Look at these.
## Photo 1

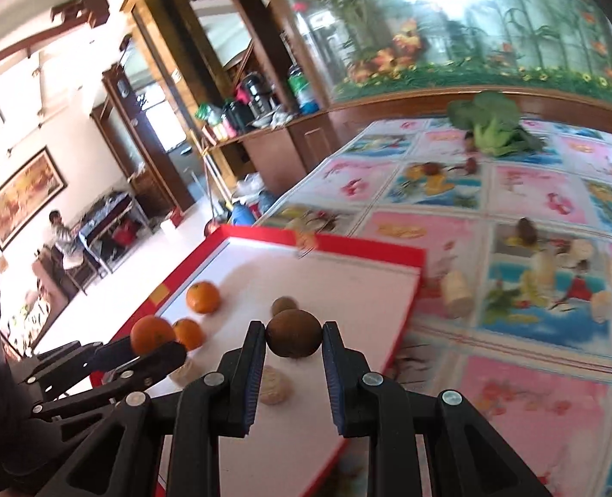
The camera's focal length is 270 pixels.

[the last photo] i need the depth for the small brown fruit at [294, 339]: Measured from the camera, the small brown fruit at [294, 339] is 4.4 inches away.
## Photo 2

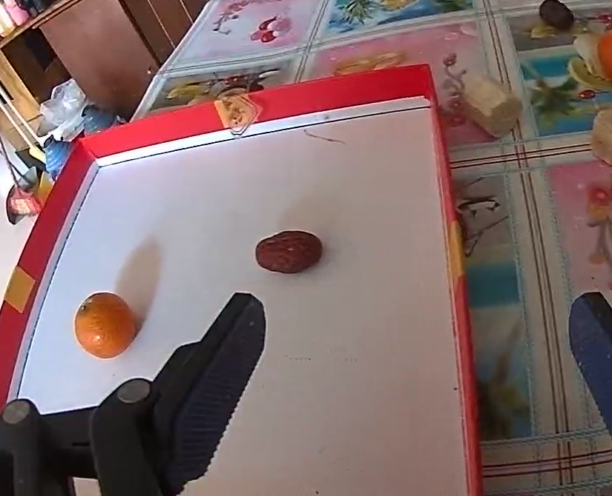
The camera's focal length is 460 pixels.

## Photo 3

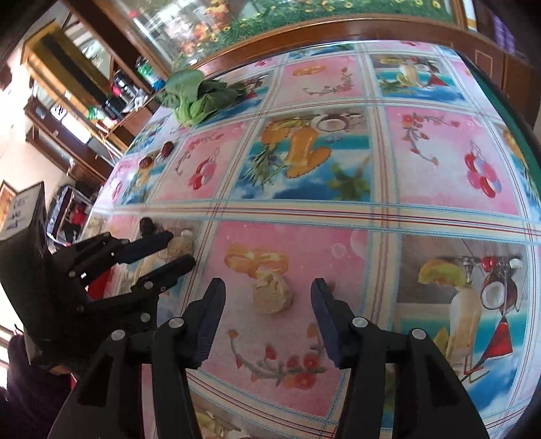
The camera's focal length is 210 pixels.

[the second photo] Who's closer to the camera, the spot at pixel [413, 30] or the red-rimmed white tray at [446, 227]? Of the spot at pixel [413, 30] and the red-rimmed white tray at [446, 227], the lower depth value goes to the red-rimmed white tray at [446, 227].
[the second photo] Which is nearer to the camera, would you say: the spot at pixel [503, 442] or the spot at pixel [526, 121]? When the spot at pixel [503, 442] and the spot at pixel [526, 121] are compared by distance to the camera, the closer is the spot at pixel [503, 442].
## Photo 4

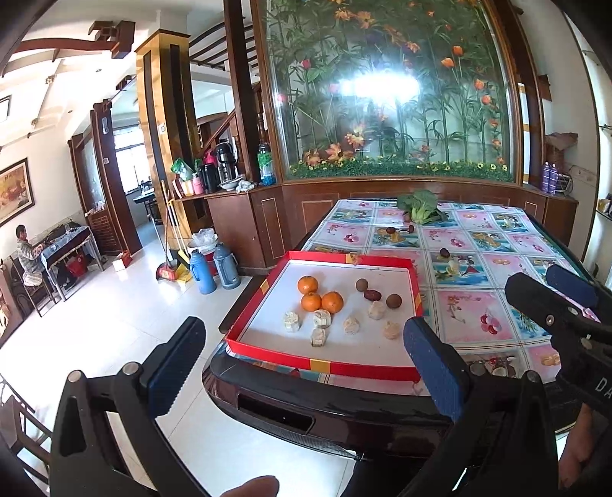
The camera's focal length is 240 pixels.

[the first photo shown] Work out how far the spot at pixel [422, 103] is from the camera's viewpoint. From the lens, the spot at pixel [422, 103] is about 40.6 inches away.
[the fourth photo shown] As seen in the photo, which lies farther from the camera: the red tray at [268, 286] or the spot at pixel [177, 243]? Of the red tray at [268, 286] and the spot at pixel [177, 243], the one sitting further away is the spot at pixel [177, 243].
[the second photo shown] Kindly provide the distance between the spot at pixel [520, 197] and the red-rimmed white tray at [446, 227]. A straight line from the spot at pixel [520, 197] to the red-rimmed white tray at [446, 227] would be 1.8 inches long.
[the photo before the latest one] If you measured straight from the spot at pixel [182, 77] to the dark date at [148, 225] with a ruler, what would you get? The spot at pixel [182, 77] and the dark date at [148, 225] are 9.6 inches apart.
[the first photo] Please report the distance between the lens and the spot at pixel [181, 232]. Relative to the camera, the spot at pixel [181, 232] sits at a depth of 112.4 inches.
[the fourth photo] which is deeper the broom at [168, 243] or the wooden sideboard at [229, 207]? Comparing the broom at [168, 243] with the wooden sideboard at [229, 207], the object at greater depth is the broom.
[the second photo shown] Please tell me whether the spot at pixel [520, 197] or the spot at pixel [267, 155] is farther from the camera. Of the spot at pixel [520, 197] and the spot at pixel [267, 155], the one farther from the camera is the spot at pixel [267, 155].
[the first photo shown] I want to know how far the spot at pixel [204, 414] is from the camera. The distance from the camera to the spot at pixel [204, 414] comes out to 2.3 inches.
